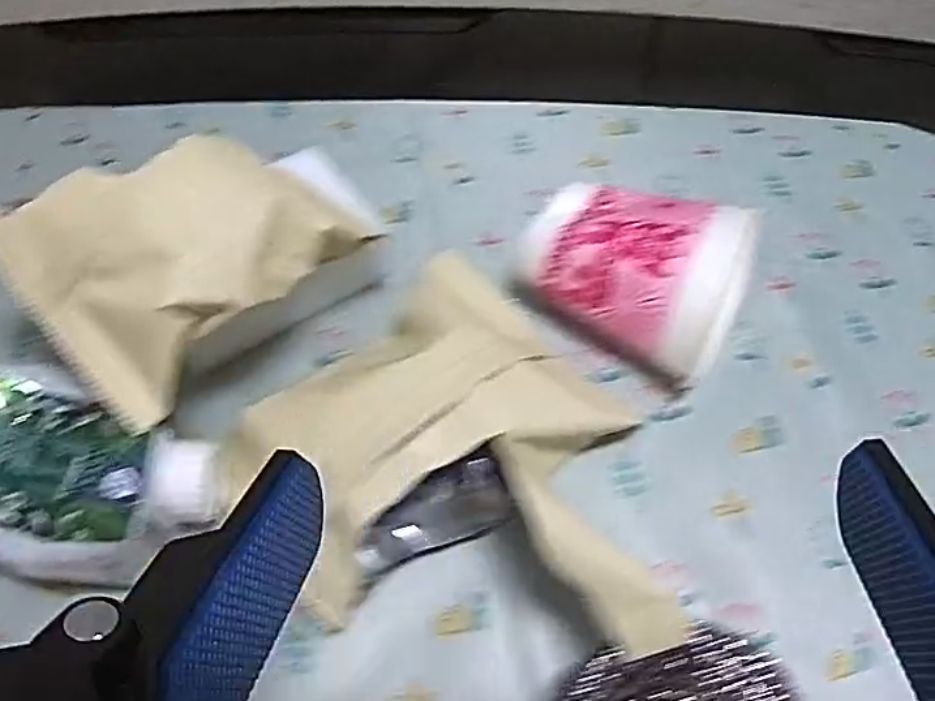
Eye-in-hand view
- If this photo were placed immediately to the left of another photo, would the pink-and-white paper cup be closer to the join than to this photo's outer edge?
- yes
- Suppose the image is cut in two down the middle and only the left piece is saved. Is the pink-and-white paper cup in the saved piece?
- no
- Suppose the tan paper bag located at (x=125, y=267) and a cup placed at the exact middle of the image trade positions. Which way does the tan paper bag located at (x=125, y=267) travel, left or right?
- right
